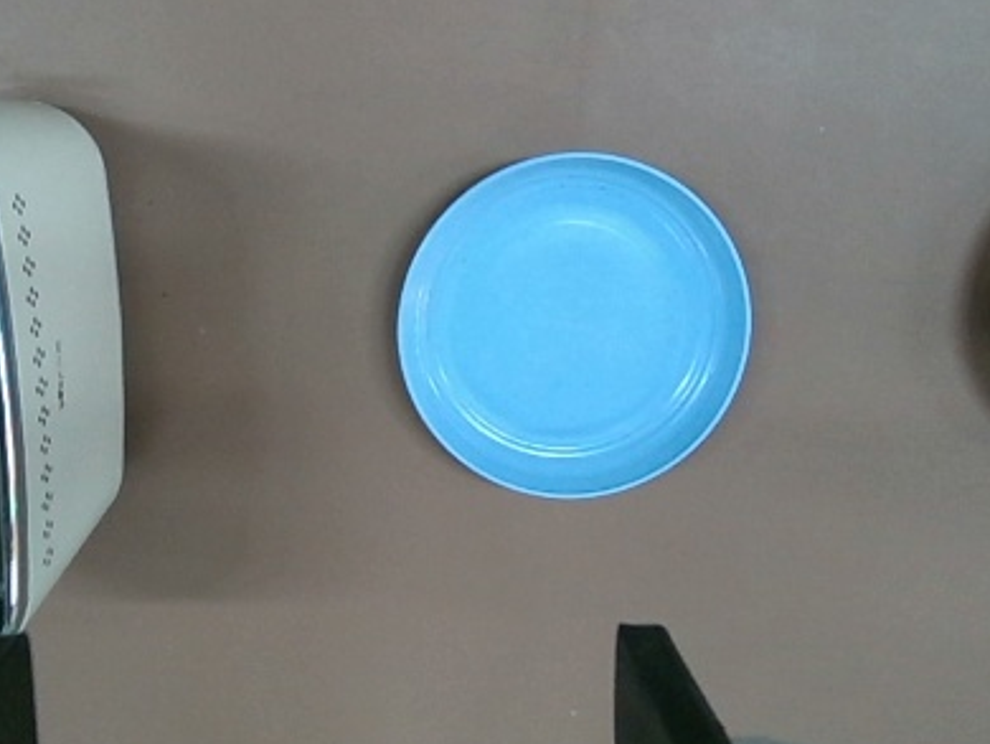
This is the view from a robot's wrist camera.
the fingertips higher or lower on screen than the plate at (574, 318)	lower
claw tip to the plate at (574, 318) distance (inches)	16.5
